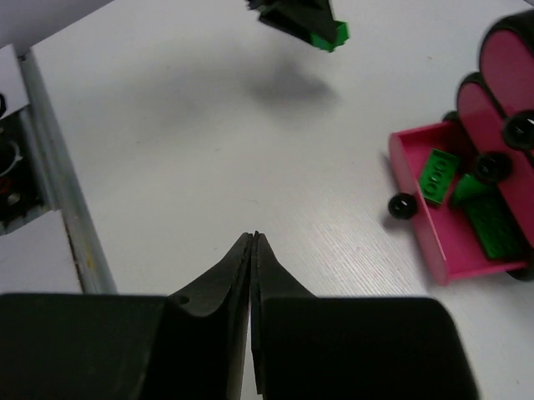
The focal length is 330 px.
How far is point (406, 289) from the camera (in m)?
0.352
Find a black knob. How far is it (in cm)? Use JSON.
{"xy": [403, 204], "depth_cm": 34.6}
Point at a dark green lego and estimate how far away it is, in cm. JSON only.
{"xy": [436, 177], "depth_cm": 37.4}
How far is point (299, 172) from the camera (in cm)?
42.9
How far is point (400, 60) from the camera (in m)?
0.470
